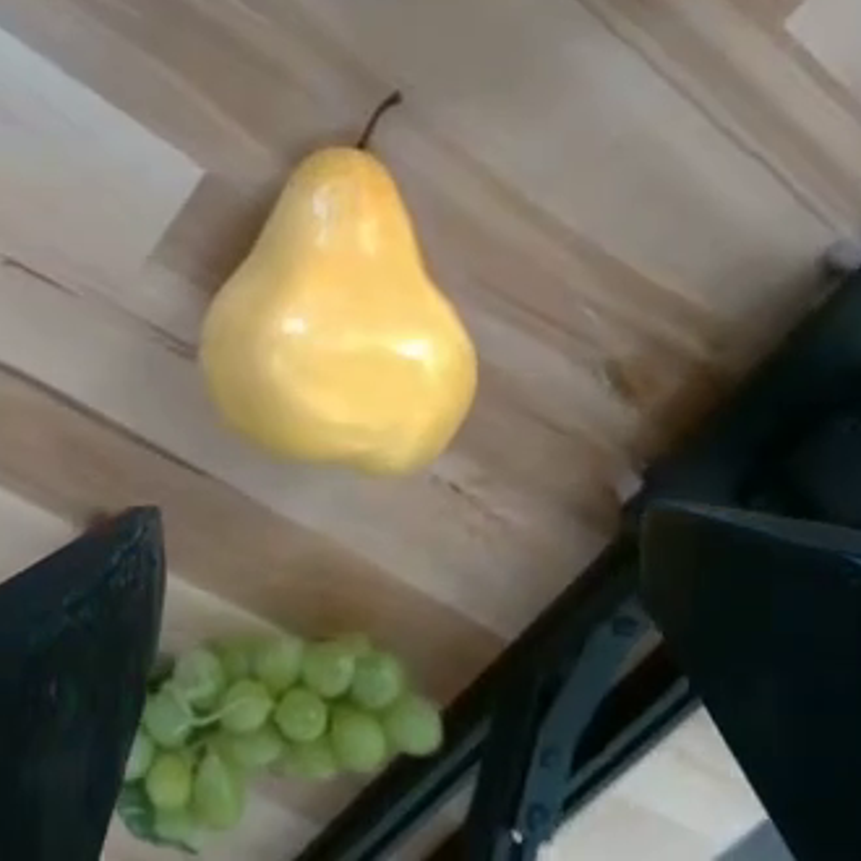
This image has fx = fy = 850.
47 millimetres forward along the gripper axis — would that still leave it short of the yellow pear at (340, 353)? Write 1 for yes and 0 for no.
1
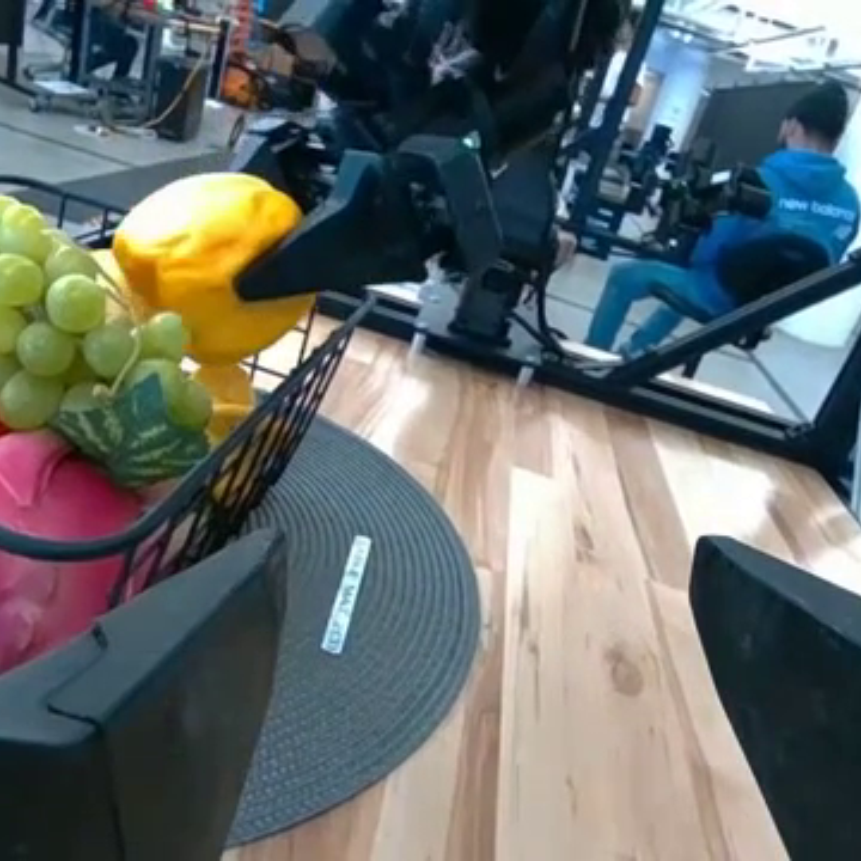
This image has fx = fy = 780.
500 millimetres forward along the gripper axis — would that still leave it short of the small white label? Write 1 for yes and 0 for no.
0
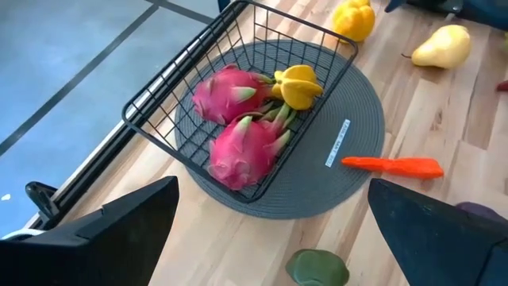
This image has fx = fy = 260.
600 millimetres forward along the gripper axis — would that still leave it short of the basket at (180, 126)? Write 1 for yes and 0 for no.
0
